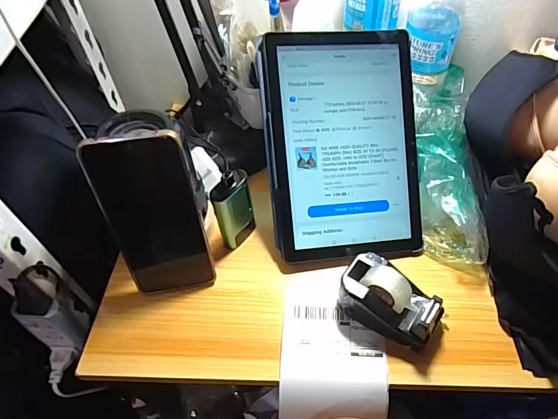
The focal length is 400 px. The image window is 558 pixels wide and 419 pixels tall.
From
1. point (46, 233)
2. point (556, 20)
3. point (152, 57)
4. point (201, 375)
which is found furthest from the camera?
point (152, 57)

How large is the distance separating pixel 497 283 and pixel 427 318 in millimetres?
107

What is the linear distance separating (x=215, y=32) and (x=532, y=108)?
363 millimetres

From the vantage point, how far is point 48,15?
45.4 centimetres

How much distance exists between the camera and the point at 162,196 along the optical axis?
423 mm

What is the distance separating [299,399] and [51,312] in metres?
0.25

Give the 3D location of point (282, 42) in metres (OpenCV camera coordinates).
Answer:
(0.006, -0.169, 0.432)

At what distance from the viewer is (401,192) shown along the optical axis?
1.422ft

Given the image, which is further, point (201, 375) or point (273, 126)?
point (273, 126)

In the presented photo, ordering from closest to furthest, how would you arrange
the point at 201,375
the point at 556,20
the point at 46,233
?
1. the point at 201,375
2. the point at 46,233
3. the point at 556,20

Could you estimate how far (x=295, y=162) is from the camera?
42.9 cm

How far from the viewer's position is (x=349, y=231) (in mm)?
432

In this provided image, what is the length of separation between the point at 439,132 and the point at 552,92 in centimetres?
12.6

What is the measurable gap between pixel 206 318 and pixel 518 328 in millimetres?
315

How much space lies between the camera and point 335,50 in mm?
436

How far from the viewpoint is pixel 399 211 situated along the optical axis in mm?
433

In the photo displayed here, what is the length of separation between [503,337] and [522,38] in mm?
370

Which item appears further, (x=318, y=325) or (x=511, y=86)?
(x=511, y=86)

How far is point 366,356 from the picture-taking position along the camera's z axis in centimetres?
36.6

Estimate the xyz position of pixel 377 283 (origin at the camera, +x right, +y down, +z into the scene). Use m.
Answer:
(0.094, 0.070, 0.365)

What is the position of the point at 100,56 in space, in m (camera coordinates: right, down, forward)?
(-0.209, -0.180, 0.530)

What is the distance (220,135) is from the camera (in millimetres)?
535

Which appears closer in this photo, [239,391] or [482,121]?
[482,121]
